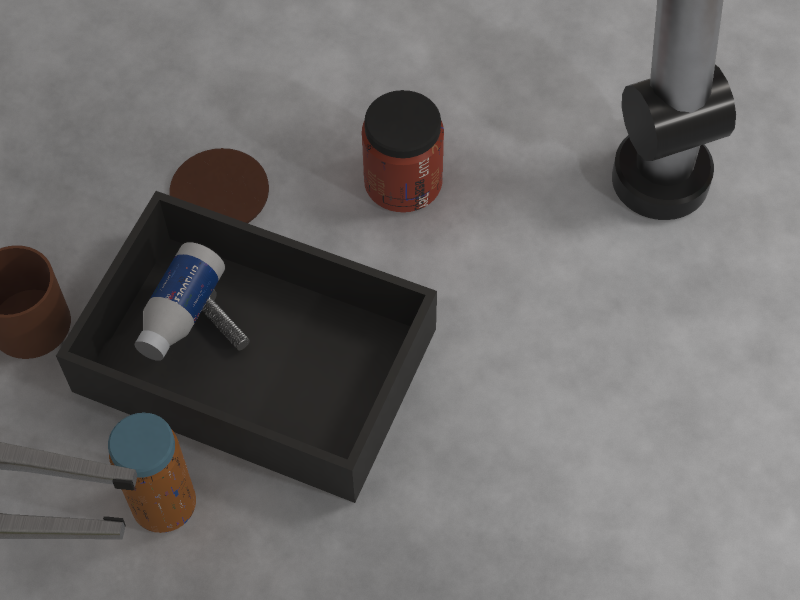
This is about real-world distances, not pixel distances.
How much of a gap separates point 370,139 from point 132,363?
0.320 meters

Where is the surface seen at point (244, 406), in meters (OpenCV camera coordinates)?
(-0.150, 0.102, 1.415)

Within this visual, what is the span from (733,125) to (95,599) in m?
0.748

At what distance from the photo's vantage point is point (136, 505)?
1299 mm

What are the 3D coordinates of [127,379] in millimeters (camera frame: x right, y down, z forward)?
(-250, 73, 1349)

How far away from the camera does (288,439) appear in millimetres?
1318

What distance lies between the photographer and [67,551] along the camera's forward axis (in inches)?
52.98

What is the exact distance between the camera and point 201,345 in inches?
57.03

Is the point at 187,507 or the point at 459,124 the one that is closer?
the point at 187,507

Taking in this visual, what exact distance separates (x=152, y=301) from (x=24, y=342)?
0.138 m

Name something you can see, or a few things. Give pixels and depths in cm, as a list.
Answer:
- bolt (224, 323): 143.7 cm

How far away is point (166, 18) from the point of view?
166.3cm

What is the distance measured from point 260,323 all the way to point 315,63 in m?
0.334

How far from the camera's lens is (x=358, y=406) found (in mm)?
1414

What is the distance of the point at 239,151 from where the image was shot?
1564mm

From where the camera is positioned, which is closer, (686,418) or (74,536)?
(74,536)

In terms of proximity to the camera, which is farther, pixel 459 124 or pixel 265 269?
pixel 459 124

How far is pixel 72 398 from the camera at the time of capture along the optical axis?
4.671ft
